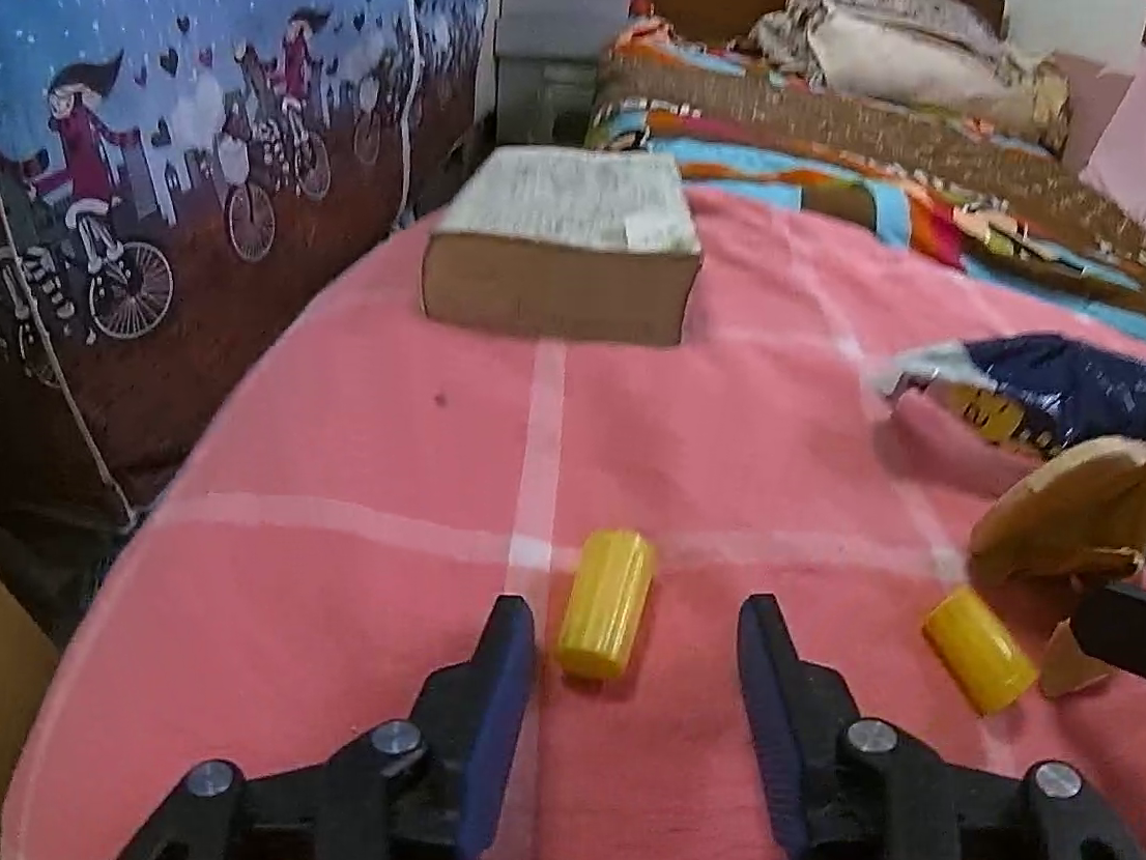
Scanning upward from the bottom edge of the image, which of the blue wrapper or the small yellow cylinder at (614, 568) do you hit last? the blue wrapper
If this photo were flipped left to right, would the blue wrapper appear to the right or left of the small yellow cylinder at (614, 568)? left
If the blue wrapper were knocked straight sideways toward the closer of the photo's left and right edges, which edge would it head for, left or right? right
